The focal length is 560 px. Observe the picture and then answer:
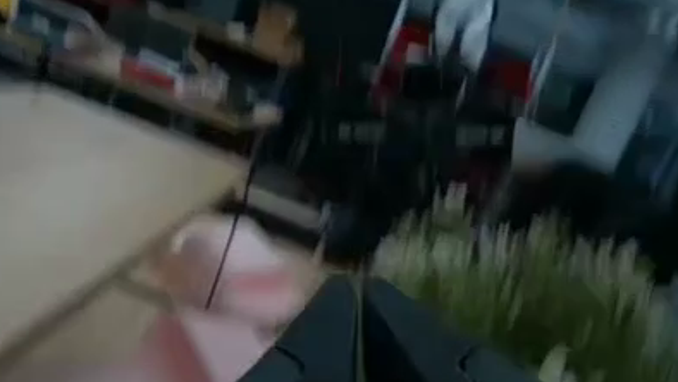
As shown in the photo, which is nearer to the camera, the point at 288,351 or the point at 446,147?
the point at 288,351

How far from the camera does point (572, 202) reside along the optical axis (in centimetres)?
243.7

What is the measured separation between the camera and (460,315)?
0.589 feet

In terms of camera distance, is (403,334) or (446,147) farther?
(446,147)

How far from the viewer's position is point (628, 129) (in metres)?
4.87

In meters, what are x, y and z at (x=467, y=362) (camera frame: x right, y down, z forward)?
(0.016, 0.022, 0.070)

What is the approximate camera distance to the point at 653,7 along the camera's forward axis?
4.71m

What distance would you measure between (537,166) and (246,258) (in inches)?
94.21

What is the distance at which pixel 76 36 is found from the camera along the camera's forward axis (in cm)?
239.8

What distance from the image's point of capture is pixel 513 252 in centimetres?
19.3

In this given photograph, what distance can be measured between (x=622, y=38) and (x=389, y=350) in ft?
17.83

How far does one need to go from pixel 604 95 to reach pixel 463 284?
206.40 inches

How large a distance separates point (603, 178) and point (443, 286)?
2.51m

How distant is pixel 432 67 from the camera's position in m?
0.62

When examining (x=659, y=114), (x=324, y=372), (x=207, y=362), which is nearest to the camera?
(x=324, y=372)

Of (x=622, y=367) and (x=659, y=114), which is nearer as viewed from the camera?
(x=622, y=367)

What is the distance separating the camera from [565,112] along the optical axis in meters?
5.00

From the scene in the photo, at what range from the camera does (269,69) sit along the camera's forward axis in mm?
5739

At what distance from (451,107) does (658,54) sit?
4987 millimetres

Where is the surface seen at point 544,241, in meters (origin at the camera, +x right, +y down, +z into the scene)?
(0.073, 0.018, 0.203)

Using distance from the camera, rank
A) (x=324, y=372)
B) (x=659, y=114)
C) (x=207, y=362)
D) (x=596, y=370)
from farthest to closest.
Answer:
(x=659, y=114) > (x=207, y=362) > (x=596, y=370) > (x=324, y=372)

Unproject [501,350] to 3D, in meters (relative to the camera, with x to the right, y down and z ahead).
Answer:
(0.051, 0.051, 0.177)

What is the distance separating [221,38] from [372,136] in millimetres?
5434
